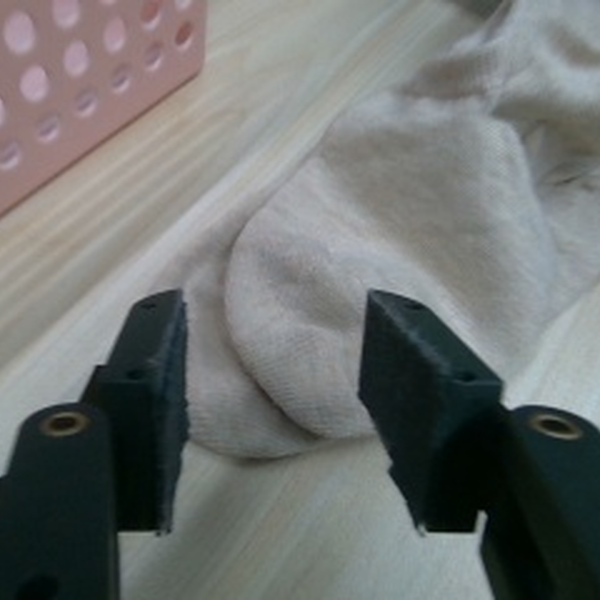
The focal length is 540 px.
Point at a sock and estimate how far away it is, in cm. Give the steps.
Position in the image: (396, 236)
Opposite edges: (330, 126), (534, 343)
Span in the image = √((534 − 330)² + (343 − 126)²) = 298 px
Real span ≈ 8.7 cm
Depth = focal length × real span ÷ span in the image = 540 × 8.7 ÷ 298 = 15.8 cm
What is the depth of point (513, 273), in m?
0.14
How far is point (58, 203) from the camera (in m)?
0.18
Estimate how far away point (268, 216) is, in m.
0.16
